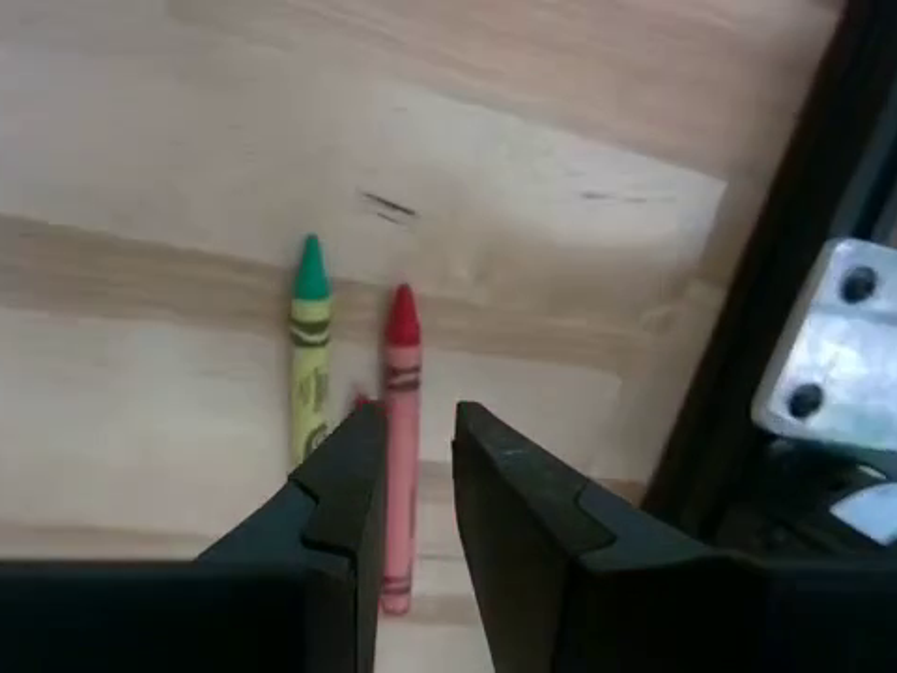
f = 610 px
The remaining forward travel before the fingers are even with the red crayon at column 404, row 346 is 1.5 inches.
